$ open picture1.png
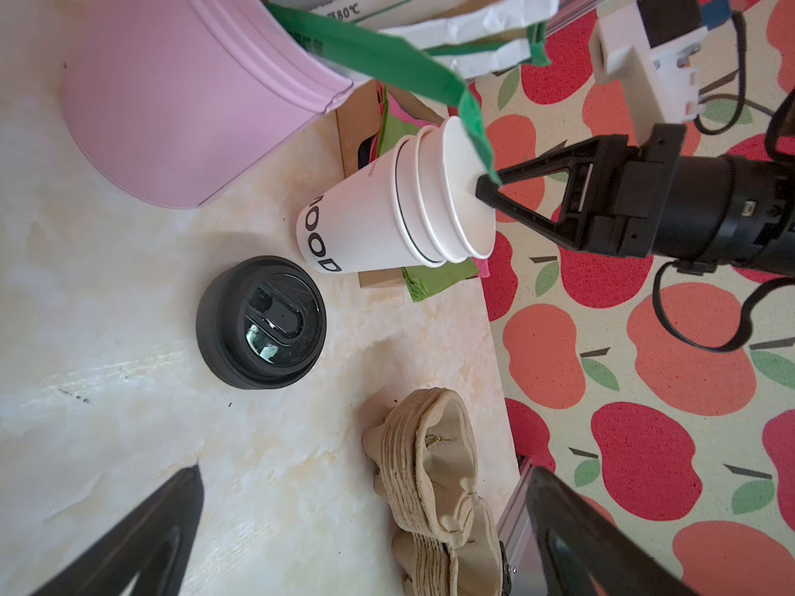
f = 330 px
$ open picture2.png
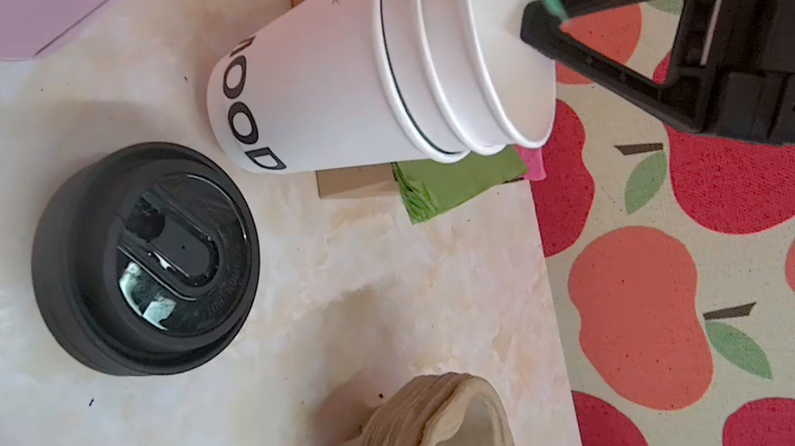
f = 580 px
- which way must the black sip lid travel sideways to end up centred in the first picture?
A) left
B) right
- B
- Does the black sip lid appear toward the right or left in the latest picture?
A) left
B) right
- A
